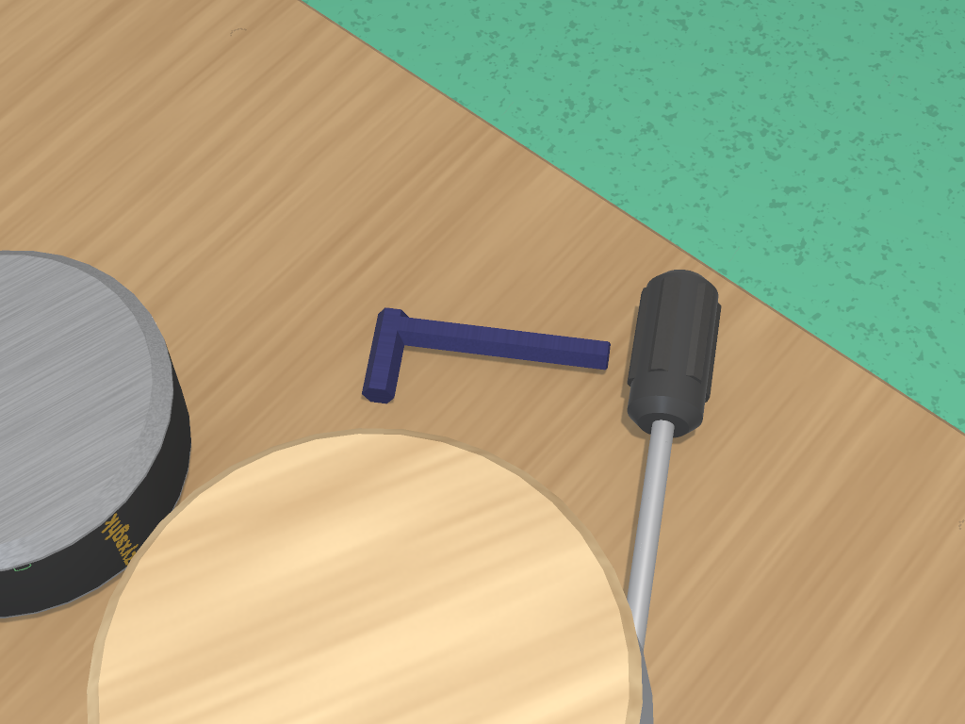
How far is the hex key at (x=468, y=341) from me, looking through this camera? 15.5 inches
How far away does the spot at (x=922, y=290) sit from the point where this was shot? 48.2 inches
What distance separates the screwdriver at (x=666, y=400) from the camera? 14.7 inches
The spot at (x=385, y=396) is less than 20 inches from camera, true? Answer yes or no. Yes
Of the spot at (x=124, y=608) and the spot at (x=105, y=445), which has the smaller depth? The spot at (x=124, y=608)
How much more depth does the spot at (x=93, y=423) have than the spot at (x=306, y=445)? 4.7 inches
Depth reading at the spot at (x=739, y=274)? 48.5 inches
